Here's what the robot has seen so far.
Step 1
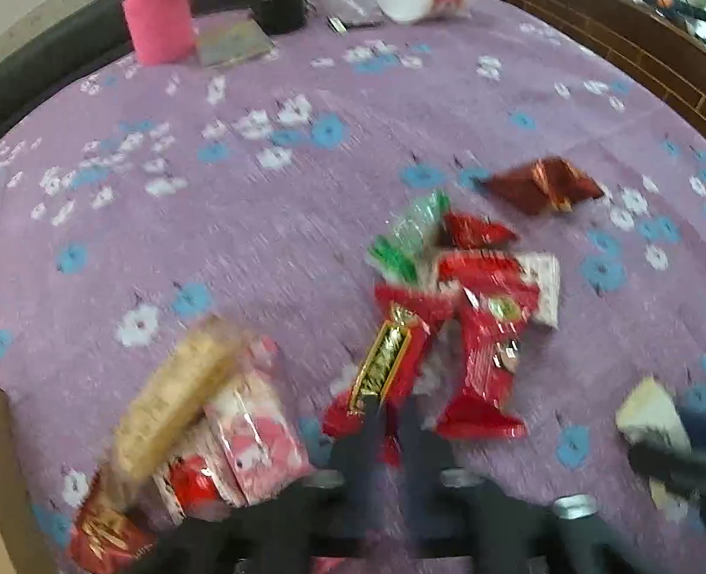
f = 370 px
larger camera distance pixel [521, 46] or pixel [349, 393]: Pixel [521, 46].
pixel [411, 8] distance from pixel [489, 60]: 0.129 metres.
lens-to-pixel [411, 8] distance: 0.341 metres.
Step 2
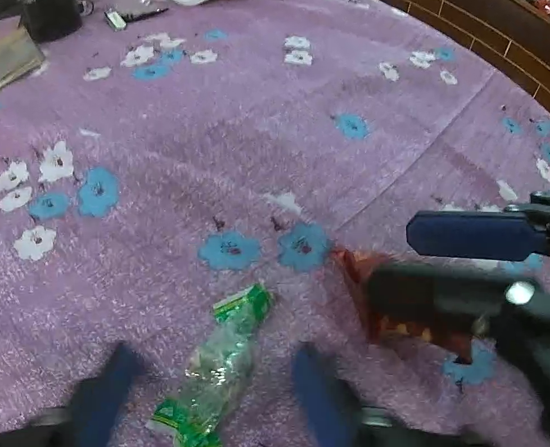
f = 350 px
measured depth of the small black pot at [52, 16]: 0.253 metres.
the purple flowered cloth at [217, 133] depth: 0.189 metres.
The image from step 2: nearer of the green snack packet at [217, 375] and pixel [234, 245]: The green snack packet at [217, 375].
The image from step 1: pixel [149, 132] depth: 0.259 metres.
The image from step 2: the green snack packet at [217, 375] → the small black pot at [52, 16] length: 0.368 metres.
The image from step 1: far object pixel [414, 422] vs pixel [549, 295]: Pixel [549, 295].
